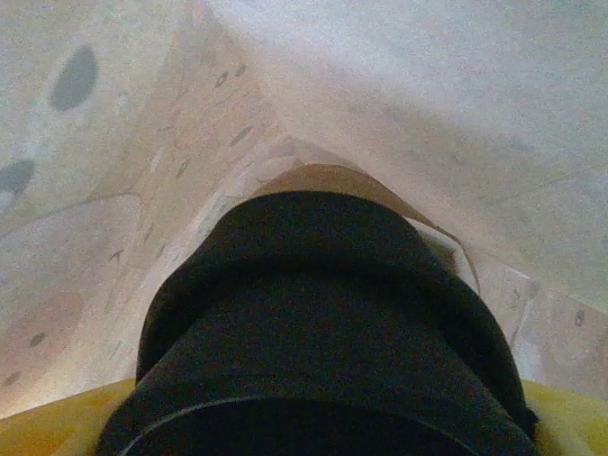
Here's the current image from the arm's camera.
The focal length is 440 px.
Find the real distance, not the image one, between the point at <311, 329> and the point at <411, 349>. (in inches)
Approximately 0.6 in.

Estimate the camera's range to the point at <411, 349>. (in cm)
Approximately 6.4 cm.

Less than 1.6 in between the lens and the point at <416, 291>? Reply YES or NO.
NO.

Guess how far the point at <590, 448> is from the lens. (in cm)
Approximately 6.3 cm.

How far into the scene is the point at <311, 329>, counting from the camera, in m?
Approximately 0.065 m.

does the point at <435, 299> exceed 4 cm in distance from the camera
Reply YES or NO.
YES.

